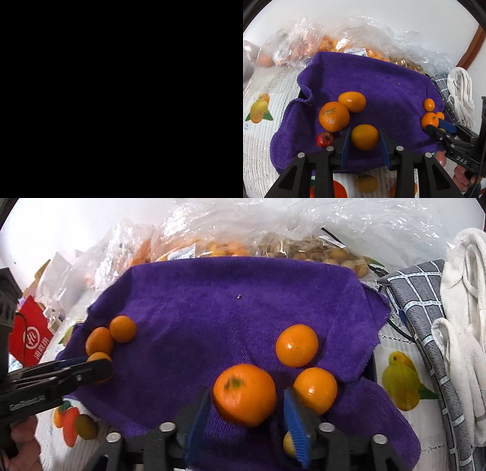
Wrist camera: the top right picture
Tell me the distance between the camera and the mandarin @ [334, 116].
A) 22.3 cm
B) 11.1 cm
B
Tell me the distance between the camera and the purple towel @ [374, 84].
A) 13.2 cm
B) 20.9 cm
B
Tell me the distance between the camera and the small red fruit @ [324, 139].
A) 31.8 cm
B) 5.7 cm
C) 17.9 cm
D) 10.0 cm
D
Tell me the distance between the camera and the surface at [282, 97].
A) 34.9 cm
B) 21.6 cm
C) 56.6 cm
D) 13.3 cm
D
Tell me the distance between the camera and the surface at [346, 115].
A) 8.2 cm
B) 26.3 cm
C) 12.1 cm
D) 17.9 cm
C
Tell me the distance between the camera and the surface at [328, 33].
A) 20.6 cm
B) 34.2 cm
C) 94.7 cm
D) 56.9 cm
A
